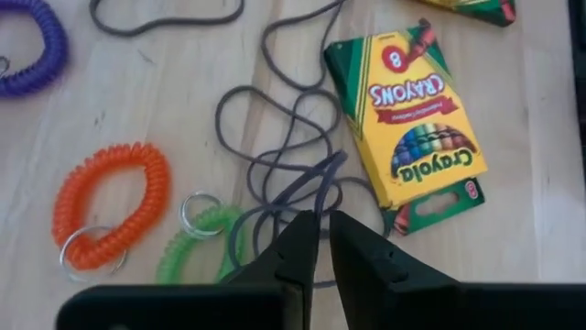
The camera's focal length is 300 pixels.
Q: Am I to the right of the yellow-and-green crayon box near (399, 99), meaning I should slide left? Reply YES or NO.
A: NO.
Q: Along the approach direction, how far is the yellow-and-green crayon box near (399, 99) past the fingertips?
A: 7.4 centimetres.
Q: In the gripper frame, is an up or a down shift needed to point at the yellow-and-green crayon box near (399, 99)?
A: Up.
